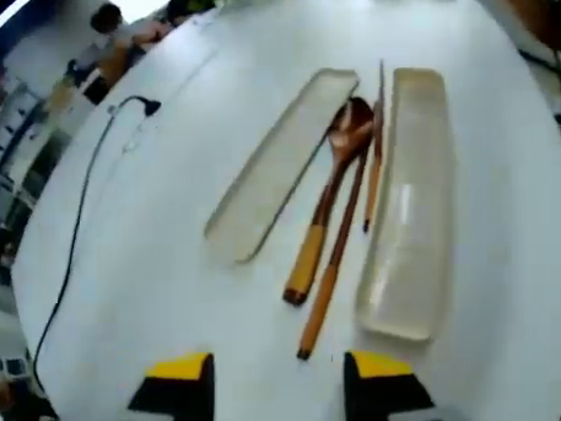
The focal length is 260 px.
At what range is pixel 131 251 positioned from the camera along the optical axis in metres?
0.240

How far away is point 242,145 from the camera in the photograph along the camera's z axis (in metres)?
0.254

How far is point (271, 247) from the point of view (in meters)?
0.184

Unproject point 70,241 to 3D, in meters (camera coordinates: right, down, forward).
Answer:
(-0.351, 0.038, 0.322)

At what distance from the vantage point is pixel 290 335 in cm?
14.8

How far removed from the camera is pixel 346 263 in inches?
6.27

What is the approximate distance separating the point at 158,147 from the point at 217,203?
0.171 meters

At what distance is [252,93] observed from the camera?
30.2 centimetres

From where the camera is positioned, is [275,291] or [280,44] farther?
[280,44]

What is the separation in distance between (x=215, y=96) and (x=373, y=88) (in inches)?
8.49

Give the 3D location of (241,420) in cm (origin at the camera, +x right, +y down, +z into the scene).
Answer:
(-2.7, 13.7, 12.6)

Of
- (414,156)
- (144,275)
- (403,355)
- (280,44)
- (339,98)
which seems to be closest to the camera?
(403,355)

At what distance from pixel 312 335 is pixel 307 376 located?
0.086 ft

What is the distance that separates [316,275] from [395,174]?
95 millimetres

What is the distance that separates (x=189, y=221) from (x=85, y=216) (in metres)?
0.255

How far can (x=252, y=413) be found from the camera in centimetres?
12.7

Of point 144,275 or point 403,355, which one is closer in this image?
point 403,355

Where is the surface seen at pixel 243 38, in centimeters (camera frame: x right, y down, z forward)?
(-7.5, -36.1, 44.4)

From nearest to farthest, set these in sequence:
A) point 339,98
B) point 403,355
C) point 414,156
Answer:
point 403,355 → point 414,156 → point 339,98

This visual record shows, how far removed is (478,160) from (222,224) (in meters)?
0.219

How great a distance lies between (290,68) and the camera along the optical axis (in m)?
0.308

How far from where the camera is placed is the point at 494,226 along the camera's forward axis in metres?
0.132
